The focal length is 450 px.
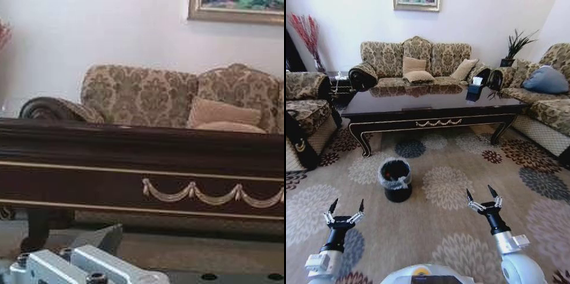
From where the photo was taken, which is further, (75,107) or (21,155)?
(75,107)

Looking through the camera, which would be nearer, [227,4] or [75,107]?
[75,107]

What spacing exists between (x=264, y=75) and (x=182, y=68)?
0.615 meters

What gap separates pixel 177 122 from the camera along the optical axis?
284.9 cm

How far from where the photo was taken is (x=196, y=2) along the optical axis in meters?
3.237

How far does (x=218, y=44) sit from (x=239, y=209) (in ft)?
7.669

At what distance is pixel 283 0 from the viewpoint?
313.3 cm

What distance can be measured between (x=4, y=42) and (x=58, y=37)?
0.391 metres

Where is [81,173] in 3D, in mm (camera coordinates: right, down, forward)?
(-142, 76, 1126)

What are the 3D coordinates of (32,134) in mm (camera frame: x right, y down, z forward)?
(-255, -19, 1125)

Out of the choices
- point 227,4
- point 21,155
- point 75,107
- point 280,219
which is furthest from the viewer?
point 227,4

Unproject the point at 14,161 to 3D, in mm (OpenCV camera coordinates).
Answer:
(-303, 48, 1150)

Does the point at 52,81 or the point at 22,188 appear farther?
the point at 52,81

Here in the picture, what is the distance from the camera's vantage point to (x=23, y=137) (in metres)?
1.135

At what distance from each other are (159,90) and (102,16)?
808 mm

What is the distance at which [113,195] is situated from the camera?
3.667 ft

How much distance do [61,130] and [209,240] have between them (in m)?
1.346

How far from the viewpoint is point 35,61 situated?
3.425 meters

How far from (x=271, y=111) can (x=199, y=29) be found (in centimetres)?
84.2

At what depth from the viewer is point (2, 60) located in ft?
11.352

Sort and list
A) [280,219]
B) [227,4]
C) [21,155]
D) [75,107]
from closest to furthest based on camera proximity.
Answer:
1. [280,219]
2. [21,155]
3. [75,107]
4. [227,4]

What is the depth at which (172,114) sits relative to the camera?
114.78 inches

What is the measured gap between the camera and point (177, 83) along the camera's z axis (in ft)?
9.746
